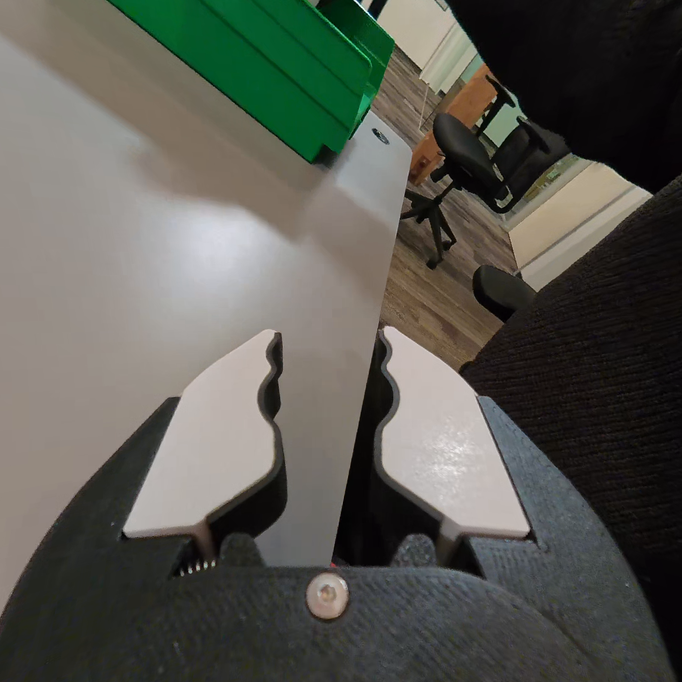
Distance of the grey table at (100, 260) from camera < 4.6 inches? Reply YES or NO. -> NO
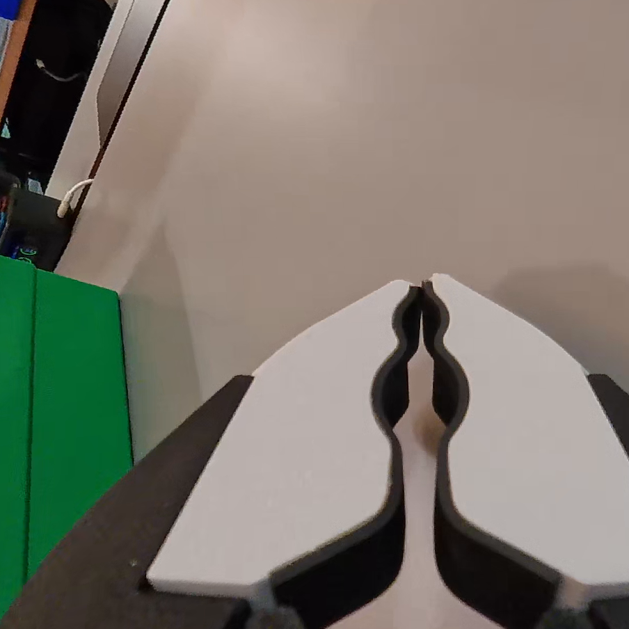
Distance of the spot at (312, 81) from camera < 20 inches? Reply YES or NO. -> YES
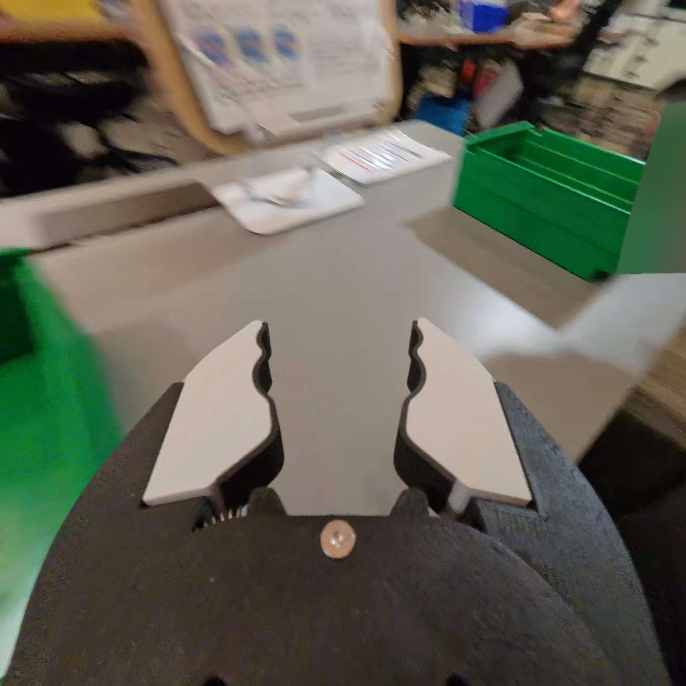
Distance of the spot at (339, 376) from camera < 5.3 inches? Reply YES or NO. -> NO
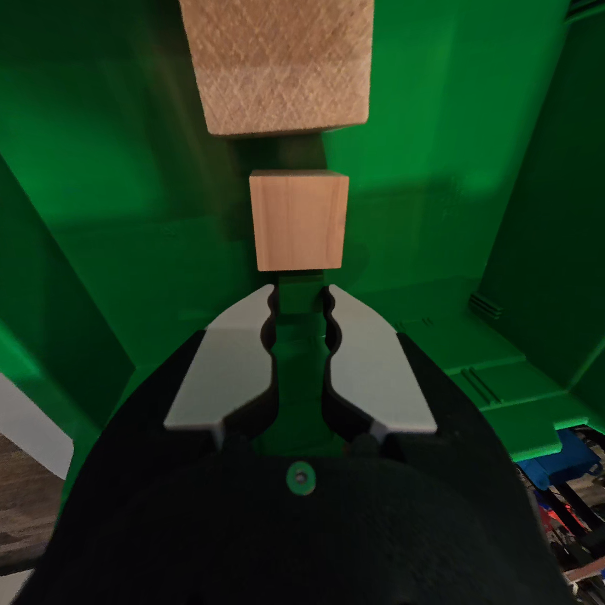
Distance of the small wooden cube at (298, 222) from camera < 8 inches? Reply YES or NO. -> YES
